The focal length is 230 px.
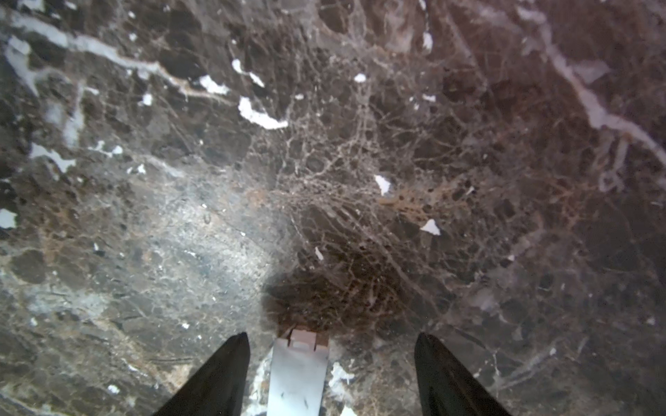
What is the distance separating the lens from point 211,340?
0.11 m

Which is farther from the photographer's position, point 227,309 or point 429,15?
point 227,309

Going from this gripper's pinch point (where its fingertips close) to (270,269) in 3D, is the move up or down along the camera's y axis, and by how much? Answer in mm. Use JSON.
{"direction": "up", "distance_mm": 27}

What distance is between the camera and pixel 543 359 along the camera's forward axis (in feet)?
0.37

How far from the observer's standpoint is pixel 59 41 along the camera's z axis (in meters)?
0.09

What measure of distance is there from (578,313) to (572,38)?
11.0 centimetres

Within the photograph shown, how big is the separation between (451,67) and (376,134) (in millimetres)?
38

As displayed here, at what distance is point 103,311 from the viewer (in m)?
0.11

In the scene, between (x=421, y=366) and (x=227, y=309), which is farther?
(x=227, y=309)

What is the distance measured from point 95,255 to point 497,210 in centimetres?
18.3

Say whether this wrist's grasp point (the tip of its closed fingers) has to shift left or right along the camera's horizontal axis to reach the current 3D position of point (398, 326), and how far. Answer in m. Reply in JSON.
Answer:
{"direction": "right", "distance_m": 0.033}

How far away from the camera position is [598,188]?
0.326 feet

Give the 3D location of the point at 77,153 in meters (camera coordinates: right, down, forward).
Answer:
(-0.109, -0.026, 0.101)

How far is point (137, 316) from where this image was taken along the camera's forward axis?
11.2 cm

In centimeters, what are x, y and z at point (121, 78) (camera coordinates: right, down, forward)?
(-8.6, -5.3, 9.6)

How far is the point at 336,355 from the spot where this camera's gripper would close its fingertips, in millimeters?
24

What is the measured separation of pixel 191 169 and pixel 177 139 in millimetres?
13

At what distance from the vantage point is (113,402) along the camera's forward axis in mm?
120

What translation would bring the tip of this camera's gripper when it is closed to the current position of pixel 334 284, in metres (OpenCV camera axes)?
(0.003, -0.020, 0.014)

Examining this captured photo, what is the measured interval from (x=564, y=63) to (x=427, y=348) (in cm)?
11.6

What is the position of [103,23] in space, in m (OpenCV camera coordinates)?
(-0.090, -0.072, 0.093)

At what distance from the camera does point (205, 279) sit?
0.357 ft

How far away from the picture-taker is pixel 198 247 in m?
0.11

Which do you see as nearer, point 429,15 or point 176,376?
point 429,15
